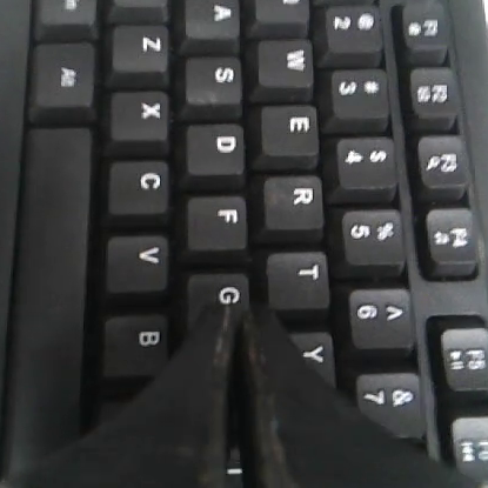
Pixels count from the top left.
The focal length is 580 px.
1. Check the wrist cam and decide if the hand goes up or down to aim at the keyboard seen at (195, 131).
up
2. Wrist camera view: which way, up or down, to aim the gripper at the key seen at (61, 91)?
up
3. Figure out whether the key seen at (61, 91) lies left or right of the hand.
left
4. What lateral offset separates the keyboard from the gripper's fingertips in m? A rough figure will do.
0.01 to the left
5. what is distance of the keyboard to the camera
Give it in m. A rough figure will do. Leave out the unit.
0.15
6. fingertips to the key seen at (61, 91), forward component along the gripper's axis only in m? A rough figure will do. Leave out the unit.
0.05
